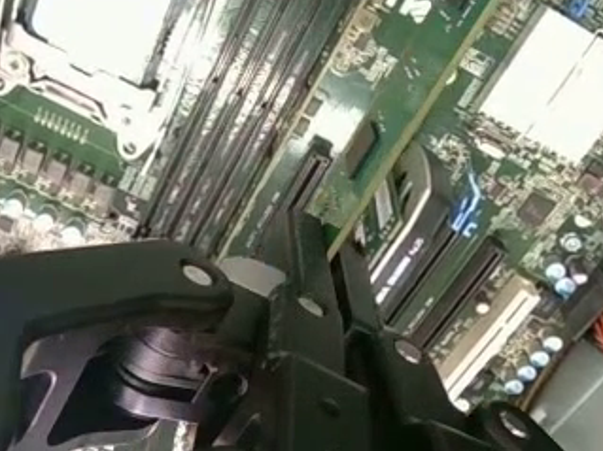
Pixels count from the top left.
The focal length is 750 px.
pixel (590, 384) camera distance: 310 millimeters.
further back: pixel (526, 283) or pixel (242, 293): Pixel (526, 283).
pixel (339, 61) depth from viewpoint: 282 millimeters.
